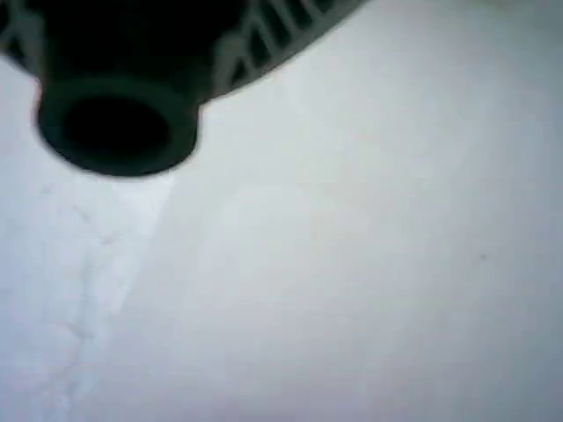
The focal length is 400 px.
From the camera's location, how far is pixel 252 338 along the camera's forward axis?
25.8cm

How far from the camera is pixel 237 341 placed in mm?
257

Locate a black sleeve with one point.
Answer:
(114, 123)
